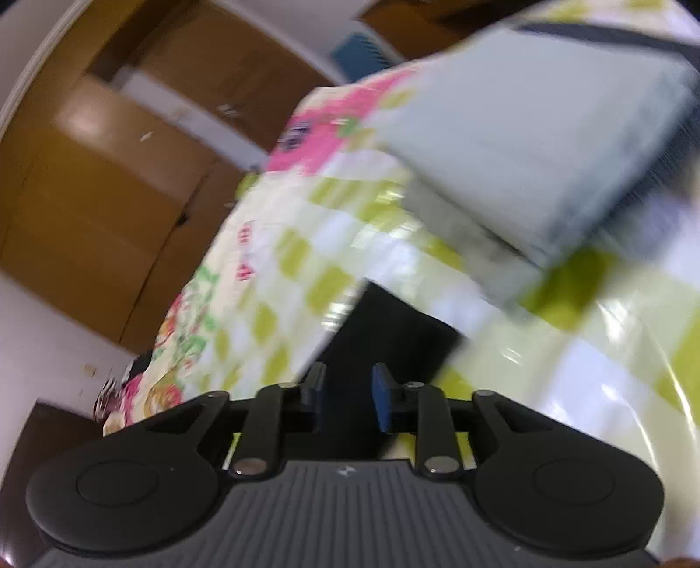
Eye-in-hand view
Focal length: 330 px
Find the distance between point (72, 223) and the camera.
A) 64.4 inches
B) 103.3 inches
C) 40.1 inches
A) 64.4 inches
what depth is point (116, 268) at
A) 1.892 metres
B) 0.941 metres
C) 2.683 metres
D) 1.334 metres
A) 1.892 metres
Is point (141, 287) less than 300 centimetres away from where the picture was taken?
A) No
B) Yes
B) Yes
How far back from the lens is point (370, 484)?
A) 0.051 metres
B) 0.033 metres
A) 0.051 metres
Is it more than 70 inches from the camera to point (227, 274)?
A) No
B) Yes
A) No
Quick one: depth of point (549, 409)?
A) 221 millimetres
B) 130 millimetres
B) 130 millimetres
